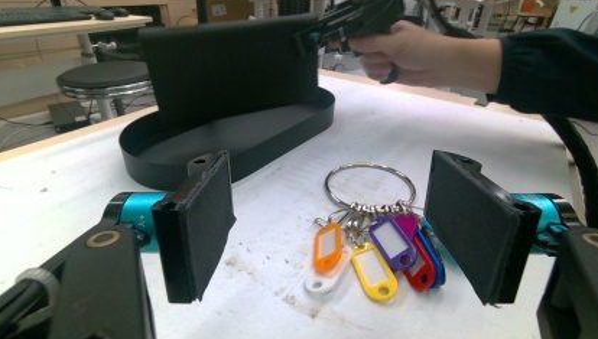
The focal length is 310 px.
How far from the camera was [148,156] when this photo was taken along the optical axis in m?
0.352

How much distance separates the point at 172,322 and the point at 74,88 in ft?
3.497

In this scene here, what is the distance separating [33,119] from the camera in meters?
1.961

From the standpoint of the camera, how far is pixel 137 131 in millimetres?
357

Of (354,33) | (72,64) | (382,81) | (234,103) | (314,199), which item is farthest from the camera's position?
(72,64)

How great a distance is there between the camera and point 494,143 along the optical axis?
1.310 feet

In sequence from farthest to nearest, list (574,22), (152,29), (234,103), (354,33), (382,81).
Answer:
(574,22), (382,81), (234,103), (354,33), (152,29)

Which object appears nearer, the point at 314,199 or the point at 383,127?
the point at 314,199

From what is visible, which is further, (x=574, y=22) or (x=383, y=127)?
(x=574, y=22)

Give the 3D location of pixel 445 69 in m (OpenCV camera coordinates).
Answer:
(0.180, -0.123, 0.382)

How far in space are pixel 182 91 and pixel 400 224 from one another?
0.267 metres

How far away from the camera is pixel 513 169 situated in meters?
0.343

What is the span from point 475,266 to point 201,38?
330mm

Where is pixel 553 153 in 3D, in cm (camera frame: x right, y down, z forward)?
(31.2, -1.9, 37.7)

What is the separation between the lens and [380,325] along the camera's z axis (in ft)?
0.607

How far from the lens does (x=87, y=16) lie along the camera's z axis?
4.404ft

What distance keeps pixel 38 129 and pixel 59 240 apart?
2.119m

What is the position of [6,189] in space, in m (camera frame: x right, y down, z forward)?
(-0.274, 0.019, 0.295)

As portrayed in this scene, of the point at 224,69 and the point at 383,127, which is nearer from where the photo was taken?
the point at 224,69

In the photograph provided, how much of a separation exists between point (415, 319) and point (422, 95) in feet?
1.501

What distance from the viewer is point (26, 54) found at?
1440 millimetres

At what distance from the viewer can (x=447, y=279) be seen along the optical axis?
0.214 m

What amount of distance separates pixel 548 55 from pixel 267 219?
1.230 ft
